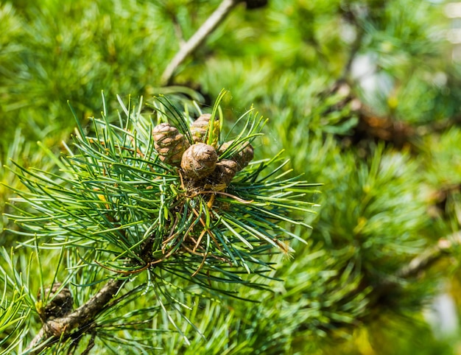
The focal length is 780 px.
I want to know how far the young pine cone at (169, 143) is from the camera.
15.0 in

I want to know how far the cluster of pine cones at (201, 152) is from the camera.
14.7 in

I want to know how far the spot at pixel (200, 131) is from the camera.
15.8 in

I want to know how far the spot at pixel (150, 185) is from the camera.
15.5 in

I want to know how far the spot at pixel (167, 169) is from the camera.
15.5 in

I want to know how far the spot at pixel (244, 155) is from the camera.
15.8 in

